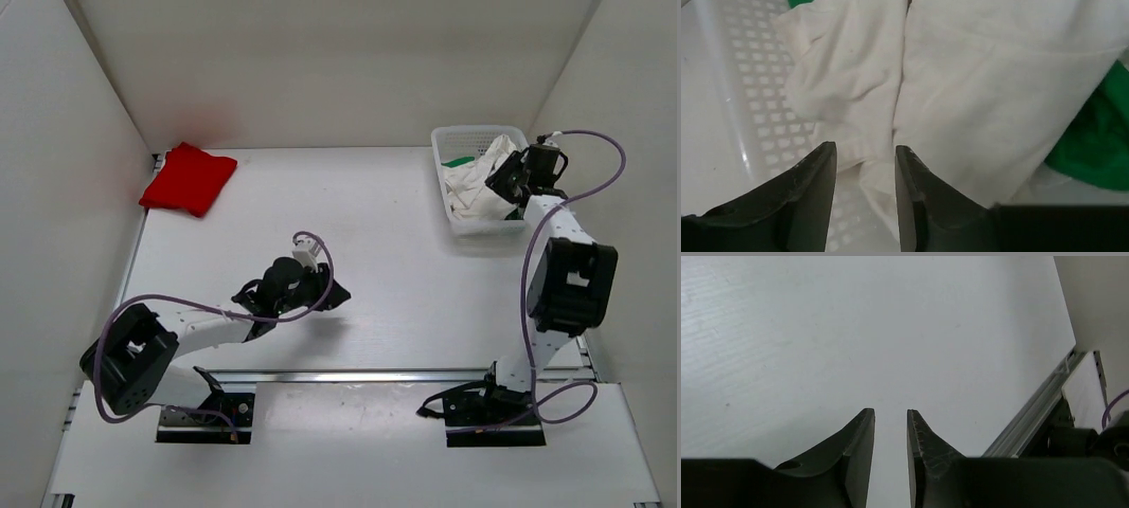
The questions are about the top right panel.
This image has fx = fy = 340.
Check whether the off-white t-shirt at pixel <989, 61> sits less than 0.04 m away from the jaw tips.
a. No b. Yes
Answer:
a
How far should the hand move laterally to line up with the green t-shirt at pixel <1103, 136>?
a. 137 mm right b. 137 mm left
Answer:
a
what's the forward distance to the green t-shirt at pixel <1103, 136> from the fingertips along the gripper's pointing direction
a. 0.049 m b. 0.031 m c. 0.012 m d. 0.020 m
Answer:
b
